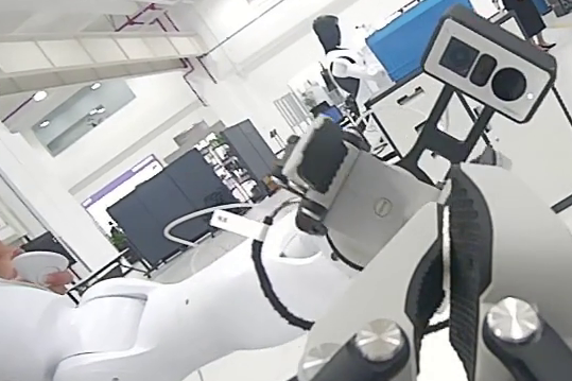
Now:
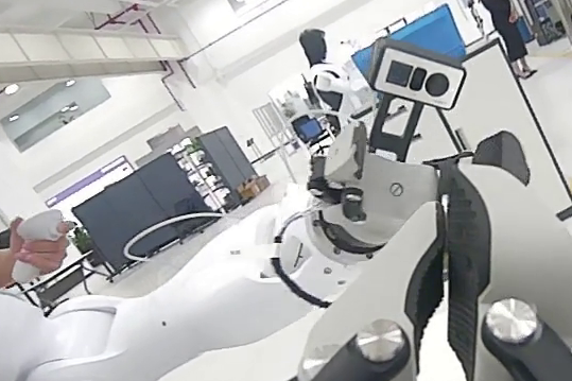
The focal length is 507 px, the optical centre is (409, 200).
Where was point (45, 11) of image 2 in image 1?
[64, 17]
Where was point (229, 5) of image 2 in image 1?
out of view
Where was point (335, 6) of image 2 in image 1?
out of view
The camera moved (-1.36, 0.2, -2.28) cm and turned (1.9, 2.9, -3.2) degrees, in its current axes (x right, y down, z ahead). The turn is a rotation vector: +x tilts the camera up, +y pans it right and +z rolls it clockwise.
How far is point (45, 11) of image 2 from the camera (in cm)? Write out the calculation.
In image 1: (64, 17)
Lens distortion: too large to triangulate
Depth: about 547.5 cm
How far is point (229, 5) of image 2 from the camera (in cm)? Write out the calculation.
In image 1: out of view, so can't triangulate
Depth: about 624.4 cm
